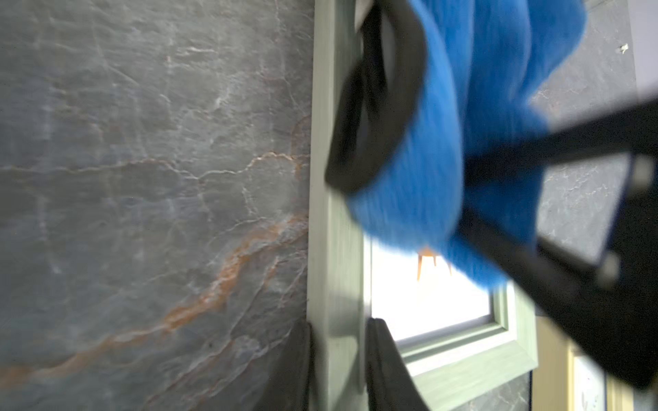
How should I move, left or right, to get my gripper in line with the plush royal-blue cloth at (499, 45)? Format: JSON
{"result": "right"}
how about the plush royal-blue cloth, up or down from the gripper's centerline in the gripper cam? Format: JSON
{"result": "up"}
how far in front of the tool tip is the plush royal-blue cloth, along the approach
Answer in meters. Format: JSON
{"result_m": 0.027}
